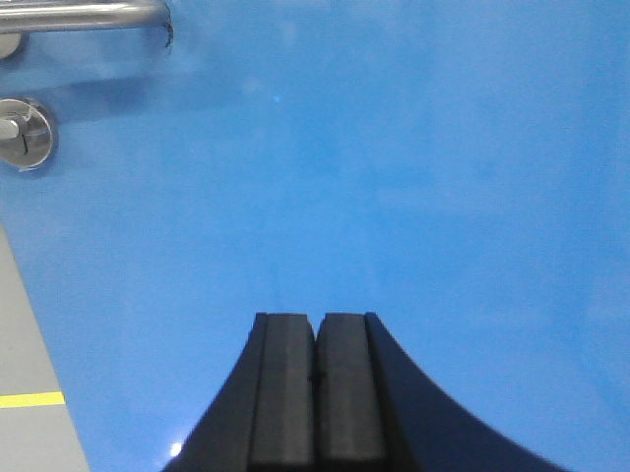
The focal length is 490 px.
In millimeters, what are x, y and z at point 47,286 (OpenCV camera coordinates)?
(-248, 60, 461)

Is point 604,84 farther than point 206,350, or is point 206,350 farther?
point 206,350

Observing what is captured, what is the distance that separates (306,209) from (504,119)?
0.178 meters

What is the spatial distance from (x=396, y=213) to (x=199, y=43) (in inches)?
8.35

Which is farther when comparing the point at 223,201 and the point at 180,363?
the point at 180,363

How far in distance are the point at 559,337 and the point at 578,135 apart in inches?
8.04

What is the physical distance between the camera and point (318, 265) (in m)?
0.451

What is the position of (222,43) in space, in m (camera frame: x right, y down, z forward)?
(-0.068, -0.135, 0.370)

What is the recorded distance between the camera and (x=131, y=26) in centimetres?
32.5

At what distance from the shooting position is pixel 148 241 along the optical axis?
1.444 ft

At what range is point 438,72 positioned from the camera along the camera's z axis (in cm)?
38.0

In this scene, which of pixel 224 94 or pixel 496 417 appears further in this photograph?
pixel 496 417

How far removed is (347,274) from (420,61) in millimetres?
197

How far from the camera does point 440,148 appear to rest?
1.328 ft

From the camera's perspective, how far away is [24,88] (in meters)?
0.383

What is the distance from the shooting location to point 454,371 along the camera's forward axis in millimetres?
500

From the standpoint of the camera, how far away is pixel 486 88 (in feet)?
1.264

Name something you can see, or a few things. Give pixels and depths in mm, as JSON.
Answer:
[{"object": "silver lever handle", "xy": [84, 15], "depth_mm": 307}, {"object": "round thumb-turn lock", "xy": [21, 132], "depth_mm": 377}, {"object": "blue door", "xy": [394, 177], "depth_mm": 415}]
